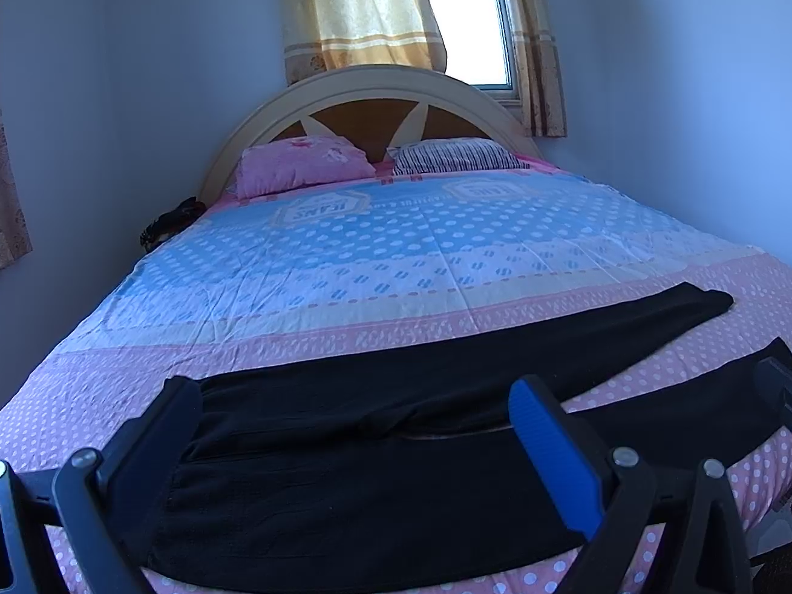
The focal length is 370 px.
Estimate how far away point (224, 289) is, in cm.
73.1
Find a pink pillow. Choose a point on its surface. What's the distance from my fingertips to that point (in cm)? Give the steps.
Where the fingertips would meet: at (352, 370), depth ≈ 13.1 cm
Pink pillow: at (288, 164), depth ≈ 150.7 cm
Forward = object depth - fingertip depth = 150.7 - 13.1 = 137.6 cm
Right of the fingertips ≈ -27.3 cm
Down from the fingertips ≈ -49.9 cm
Total distance = sqrt(forward^2 + right^2 + down^2) = sqrt(137.6^2 + (-27.3)^2 + (-49.9)^2) = 148.9 cm
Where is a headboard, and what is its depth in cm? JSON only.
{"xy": [382, 106], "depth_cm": 179.4}
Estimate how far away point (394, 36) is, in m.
1.70
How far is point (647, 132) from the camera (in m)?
1.50
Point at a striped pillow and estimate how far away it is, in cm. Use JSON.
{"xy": [435, 155], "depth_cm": 162.1}
